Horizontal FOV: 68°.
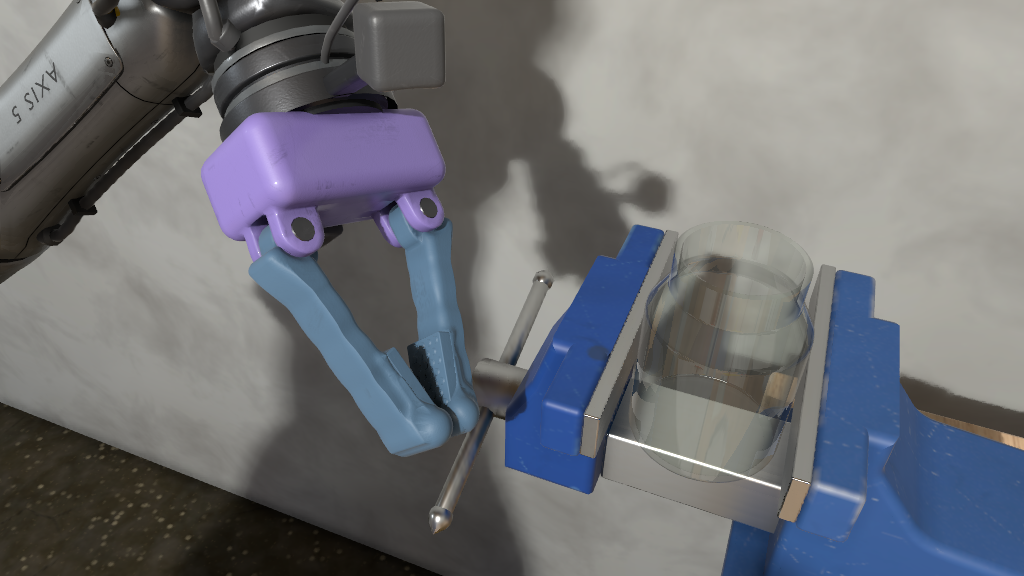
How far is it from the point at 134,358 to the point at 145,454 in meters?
0.305

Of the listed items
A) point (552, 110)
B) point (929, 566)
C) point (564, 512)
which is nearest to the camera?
point (929, 566)

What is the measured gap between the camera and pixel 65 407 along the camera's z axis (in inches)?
60.55

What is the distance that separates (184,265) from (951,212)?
97.1 cm

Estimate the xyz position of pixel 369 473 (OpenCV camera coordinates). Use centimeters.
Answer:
(-23.3, 30.4, 123.7)

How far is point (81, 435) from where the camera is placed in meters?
1.579

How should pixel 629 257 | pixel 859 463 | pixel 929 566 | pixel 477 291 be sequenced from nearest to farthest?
pixel 859 463
pixel 929 566
pixel 629 257
pixel 477 291

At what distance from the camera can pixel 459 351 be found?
308mm

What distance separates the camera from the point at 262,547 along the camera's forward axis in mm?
1377

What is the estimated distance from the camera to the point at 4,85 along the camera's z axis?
1.153 feet

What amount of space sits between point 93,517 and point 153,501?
0.105 metres

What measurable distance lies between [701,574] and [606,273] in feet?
2.721

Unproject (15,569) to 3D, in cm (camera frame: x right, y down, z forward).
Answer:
(-87.8, 49.8, 133.5)

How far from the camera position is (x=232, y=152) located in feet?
0.876

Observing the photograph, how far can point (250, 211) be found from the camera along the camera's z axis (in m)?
0.269

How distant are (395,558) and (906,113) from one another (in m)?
1.114

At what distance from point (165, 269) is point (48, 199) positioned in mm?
812

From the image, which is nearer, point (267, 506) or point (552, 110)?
point (552, 110)

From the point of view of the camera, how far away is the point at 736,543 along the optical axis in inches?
14.79

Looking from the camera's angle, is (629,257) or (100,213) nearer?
(629,257)

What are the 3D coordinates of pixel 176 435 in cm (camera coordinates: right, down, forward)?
(-63.1, 27.8, 142.1)

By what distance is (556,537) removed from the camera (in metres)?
1.138

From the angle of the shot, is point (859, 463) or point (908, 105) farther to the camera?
point (908, 105)
